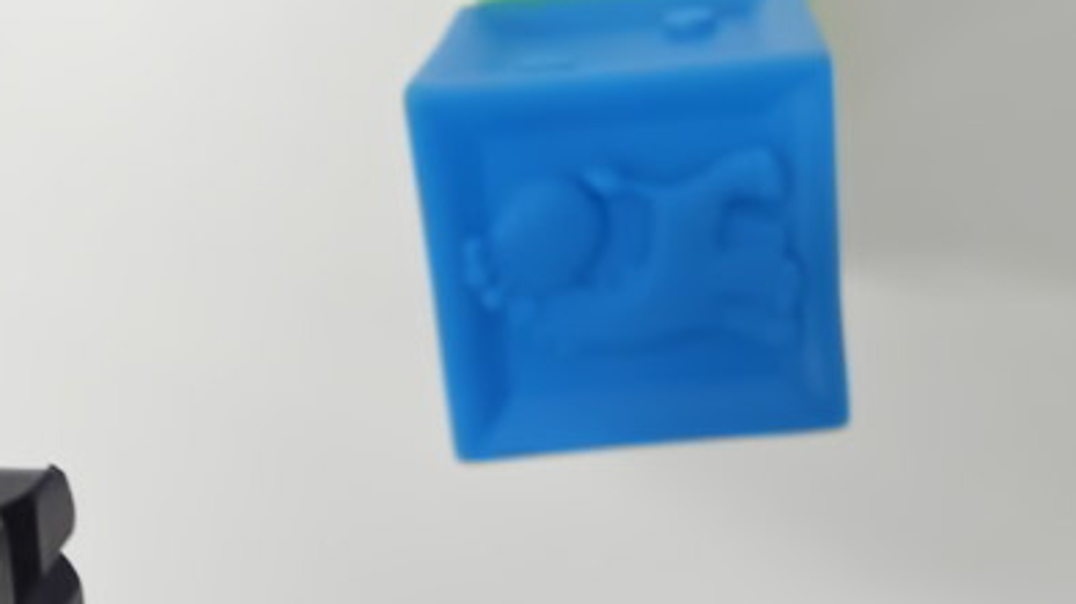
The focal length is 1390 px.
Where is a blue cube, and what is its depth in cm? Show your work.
Pixel: (624, 149)
Edge pixels: (427, 235), (834, 198)
Size in pixels = √((834 - 427)² + (235 - 198)²) = 409 px
Actual size ≈ 5.2 cm
Depth = focal length × actual size / size in pixels = 1390 × 5.2 / 409 = 17.7 cm
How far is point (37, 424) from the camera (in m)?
0.300
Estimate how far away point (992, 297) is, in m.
0.289
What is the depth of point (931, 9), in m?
0.271
